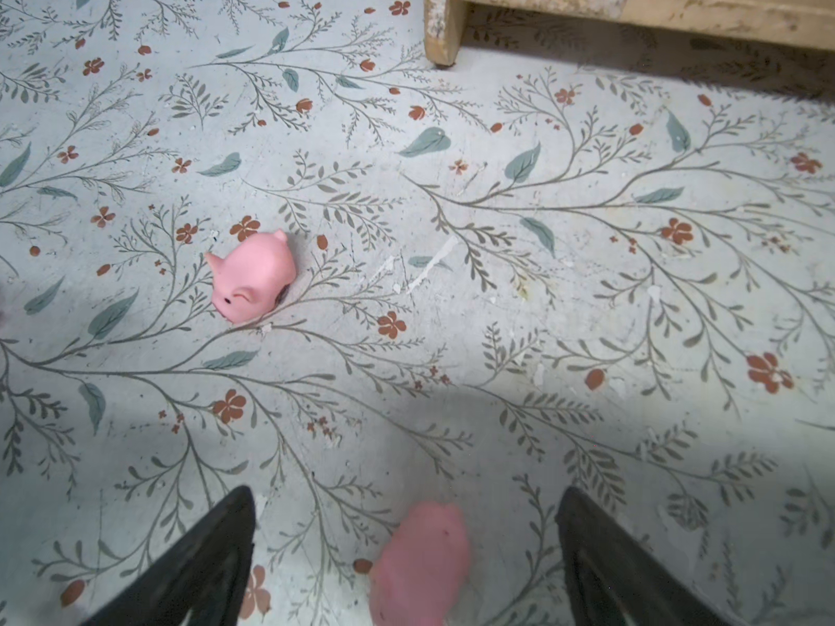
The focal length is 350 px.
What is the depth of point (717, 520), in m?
0.15
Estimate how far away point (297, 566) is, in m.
0.15
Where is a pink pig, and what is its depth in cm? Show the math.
Location: (423, 564)
Endpoints: (374, 563), (469, 563)
Size in pixels = 469 − 374 = 95 px
Real size ≈ 3.6 cm
Depth = focal length × real size ÷ size in pixels = 350 × 3.6 ÷ 95 = 13.3 cm
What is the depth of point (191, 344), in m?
0.19
